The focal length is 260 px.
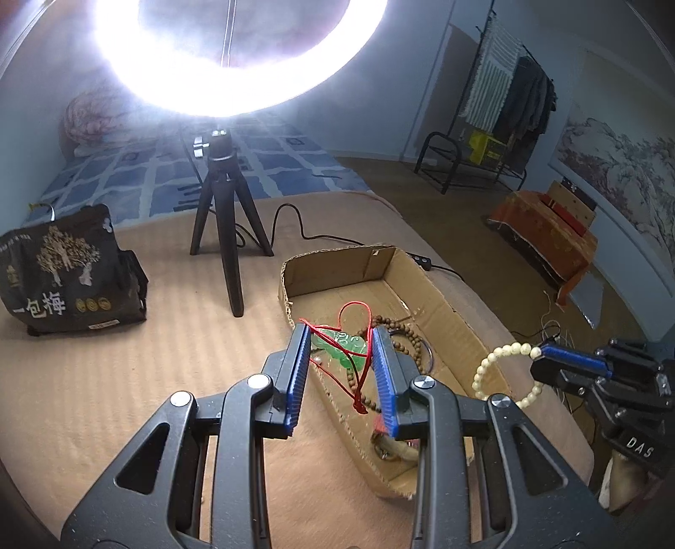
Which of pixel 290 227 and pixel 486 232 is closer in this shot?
pixel 290 227

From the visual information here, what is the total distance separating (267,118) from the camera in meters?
1.08

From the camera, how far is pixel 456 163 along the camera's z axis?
1.51 meters

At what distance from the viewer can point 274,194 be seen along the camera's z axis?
52.5 cm

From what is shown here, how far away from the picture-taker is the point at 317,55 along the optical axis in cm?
17.0

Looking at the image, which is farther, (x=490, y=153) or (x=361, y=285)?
(x=490, y=153)

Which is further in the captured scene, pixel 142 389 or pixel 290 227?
pixel 290 227

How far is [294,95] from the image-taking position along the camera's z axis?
0.20 m

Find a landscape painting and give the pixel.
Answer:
(625,169)

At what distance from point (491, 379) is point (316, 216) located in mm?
390

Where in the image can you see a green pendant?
(344,344)

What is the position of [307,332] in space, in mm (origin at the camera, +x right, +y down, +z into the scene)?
(-14, 30, 114)

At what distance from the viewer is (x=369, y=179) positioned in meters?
1.55

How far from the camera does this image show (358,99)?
4.815 ft

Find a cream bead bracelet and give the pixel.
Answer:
(502, 372)

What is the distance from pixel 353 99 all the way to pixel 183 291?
1.66 meters

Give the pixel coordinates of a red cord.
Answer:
[359, 308]

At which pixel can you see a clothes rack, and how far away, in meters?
(511,93), 1.392 meters

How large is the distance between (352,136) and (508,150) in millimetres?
1461

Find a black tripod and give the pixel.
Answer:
(224, 220)

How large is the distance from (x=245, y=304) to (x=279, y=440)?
0.548 ft

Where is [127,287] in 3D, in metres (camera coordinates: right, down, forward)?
(-0.222, 0.022, 0.205)

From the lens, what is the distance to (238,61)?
0.16 metres
